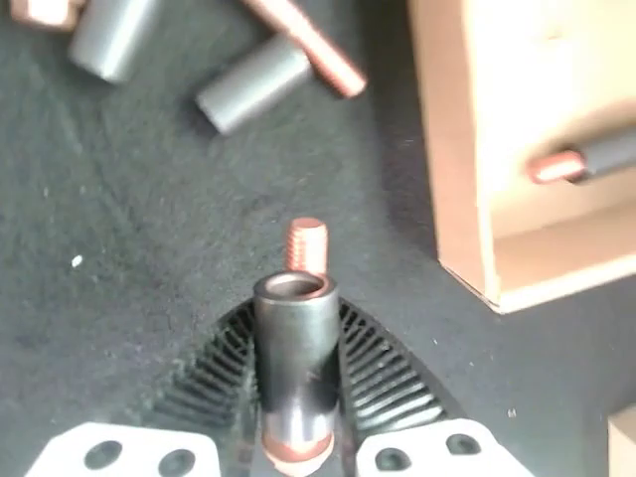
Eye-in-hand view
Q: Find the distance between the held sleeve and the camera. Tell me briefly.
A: About 10.0 centimetres.
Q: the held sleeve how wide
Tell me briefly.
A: 1.9 centimetres wide.
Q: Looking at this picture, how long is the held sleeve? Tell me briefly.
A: 3.9 centimetres, roughly.
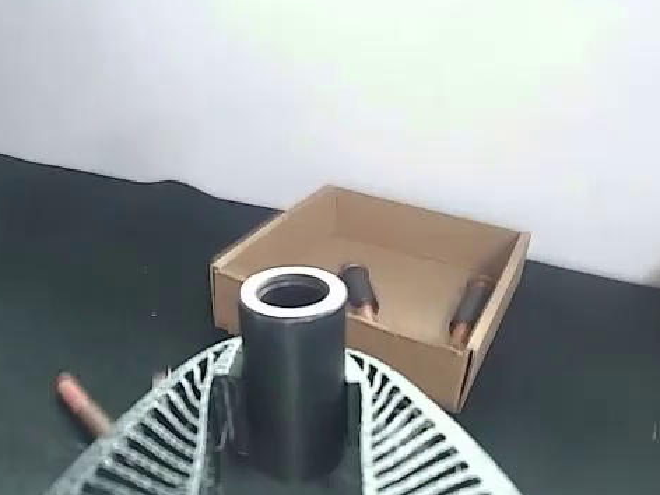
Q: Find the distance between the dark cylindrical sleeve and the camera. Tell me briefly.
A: About 11.3 centimetres.
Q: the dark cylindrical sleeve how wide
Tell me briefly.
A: 2.0 centimetres wide.
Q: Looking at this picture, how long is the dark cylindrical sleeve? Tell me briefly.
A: 4.2 centimetres, roughly.
